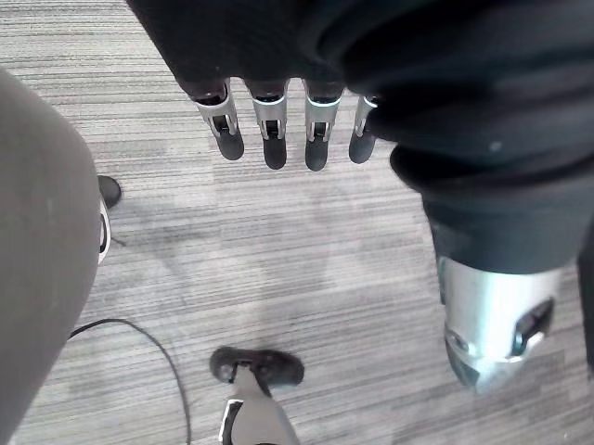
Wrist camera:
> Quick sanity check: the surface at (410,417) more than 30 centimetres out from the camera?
yes
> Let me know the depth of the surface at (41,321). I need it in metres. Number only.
0.136
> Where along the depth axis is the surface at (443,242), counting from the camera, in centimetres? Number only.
8.4
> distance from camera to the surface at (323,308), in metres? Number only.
0.552
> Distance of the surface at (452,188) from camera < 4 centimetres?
no
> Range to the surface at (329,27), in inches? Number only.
2.6
